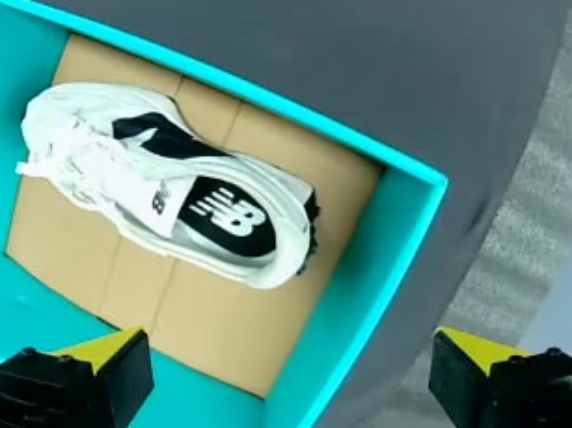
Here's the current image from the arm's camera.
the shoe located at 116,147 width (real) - 92 millimeters
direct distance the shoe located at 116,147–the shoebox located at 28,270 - 252 millimeters
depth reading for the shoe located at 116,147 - 267 millimeters
